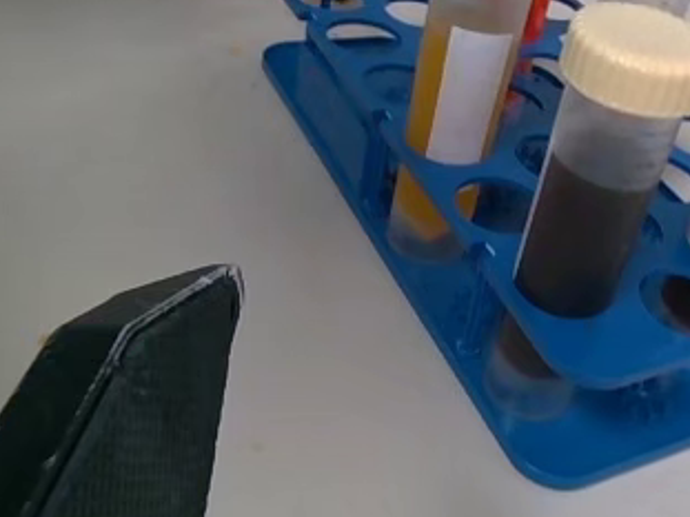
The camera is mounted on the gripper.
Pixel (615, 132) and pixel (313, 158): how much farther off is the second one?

Approx. 148 mm.

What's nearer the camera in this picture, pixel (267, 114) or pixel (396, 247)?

Pixel (396, 247).

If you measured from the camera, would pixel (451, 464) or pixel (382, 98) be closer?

Pixel (451, 464).

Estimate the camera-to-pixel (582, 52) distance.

Approx. 189 mm.

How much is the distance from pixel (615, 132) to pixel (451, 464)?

Approx. 100 mm.

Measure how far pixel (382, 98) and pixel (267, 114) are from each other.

Approx. 73 mm.

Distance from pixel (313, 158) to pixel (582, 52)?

Approx. 164 mm.

